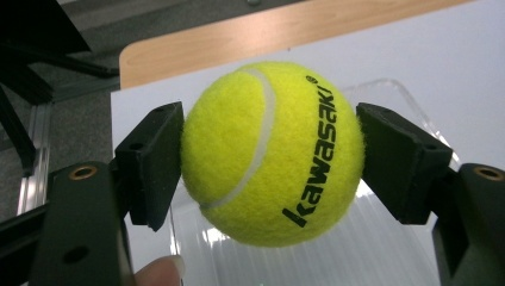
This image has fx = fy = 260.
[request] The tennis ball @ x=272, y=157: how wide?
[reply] About 6.7 cm
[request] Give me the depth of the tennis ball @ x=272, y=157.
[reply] About 8.1 cm
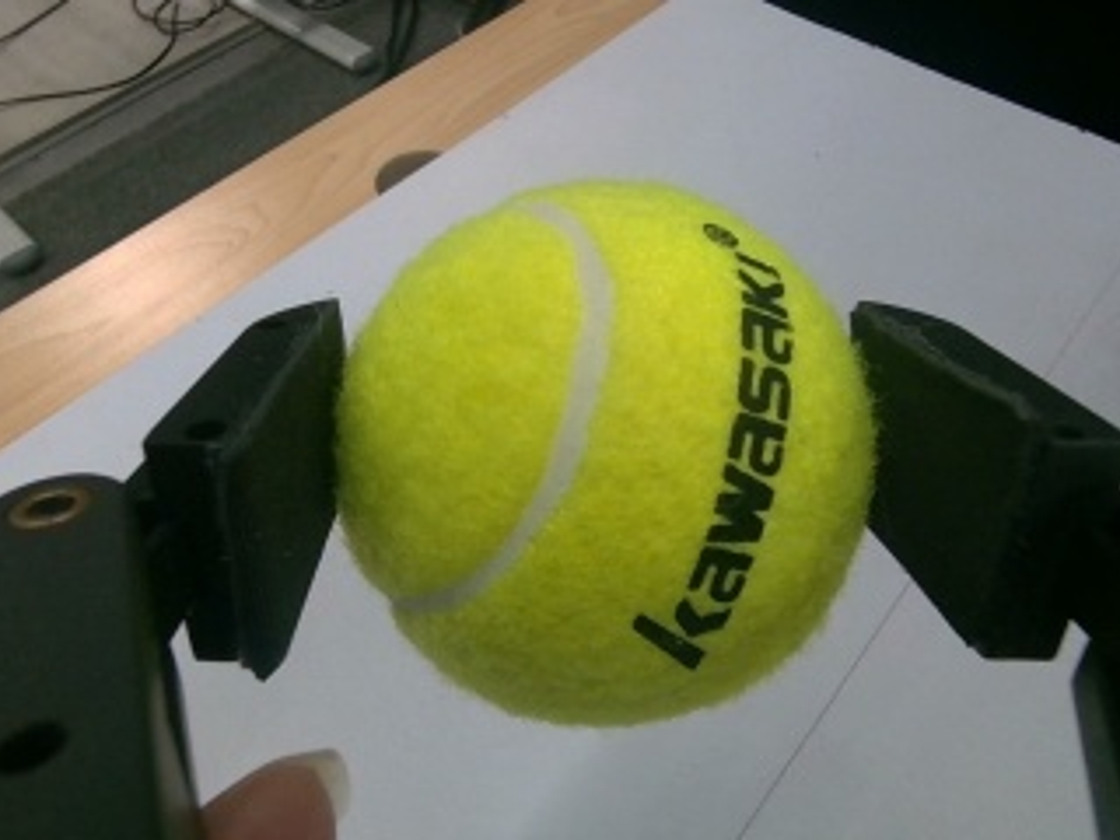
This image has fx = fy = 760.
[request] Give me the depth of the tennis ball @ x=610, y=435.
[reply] About 8.1 cm
